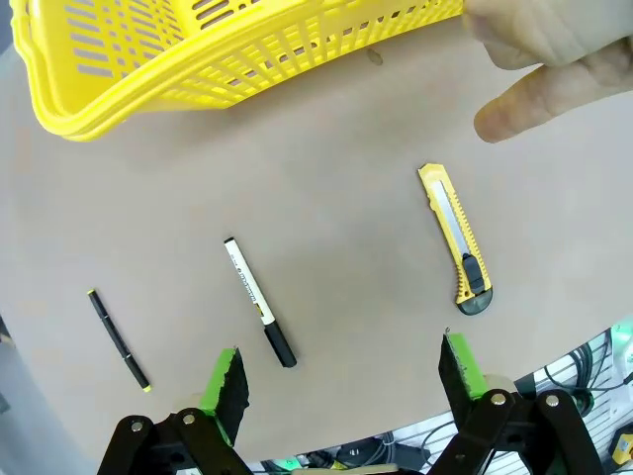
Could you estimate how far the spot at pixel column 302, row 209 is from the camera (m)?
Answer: Approximately 0.314 metres
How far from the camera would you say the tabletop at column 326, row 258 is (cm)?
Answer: Approximately 32.1 centimetres
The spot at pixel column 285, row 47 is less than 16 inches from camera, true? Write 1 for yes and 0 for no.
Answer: 1
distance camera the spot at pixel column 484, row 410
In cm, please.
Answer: Approximately 8.5 centimetres
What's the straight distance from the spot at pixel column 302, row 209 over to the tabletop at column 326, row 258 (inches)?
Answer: Approximately 1.9 inches
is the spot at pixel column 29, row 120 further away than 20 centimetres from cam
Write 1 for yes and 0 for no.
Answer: 1
